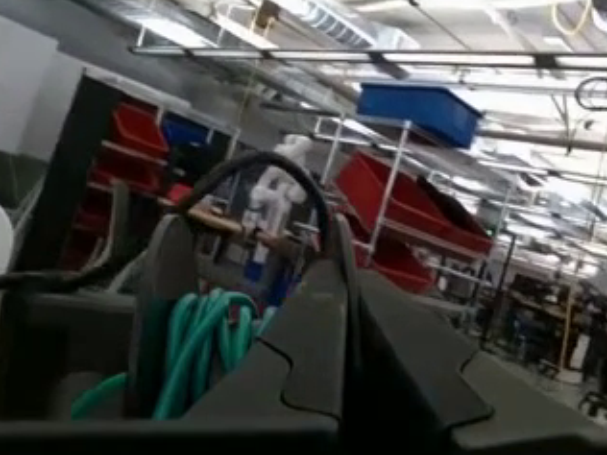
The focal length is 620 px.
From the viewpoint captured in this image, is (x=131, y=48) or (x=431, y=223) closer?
(x=431, y=223)

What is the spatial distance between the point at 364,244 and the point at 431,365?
2896 millimetres

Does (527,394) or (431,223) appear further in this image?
(431,223)

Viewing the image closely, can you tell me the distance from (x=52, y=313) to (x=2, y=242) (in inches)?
64.72

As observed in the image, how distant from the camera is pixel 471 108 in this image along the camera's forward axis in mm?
3063

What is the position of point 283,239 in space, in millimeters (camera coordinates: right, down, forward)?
(-114, 59, 3431)

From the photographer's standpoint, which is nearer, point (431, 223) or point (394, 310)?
point (394, 310)

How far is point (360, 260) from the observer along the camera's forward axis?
9.691ft

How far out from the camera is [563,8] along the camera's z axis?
389.3 cm

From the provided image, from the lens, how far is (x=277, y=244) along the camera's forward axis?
340.0cm

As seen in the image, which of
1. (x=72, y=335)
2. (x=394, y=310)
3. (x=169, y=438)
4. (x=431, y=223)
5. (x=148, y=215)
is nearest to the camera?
(x=169, y=438)

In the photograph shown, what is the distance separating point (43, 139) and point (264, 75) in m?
1.98

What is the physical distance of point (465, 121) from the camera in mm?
3055

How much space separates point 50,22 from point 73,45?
245 millimetres

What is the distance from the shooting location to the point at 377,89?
320.1 centimetres

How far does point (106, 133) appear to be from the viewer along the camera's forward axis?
13.966 ft

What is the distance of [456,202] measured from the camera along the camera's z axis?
3.50m

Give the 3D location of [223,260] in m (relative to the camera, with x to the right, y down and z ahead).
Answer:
(-0.504, 0.200, 3.918)

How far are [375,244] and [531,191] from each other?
2.55m

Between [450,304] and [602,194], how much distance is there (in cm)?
207.7

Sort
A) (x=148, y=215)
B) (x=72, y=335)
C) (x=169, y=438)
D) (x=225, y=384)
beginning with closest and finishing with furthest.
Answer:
(x=169, y=438) < (x=225, y=384) < (x=72, y=335) < (x=148, y=215)

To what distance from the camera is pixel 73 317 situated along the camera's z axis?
0.806 feet

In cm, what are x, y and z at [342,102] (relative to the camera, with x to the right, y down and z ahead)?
(34.3, -110.5, 543.0)
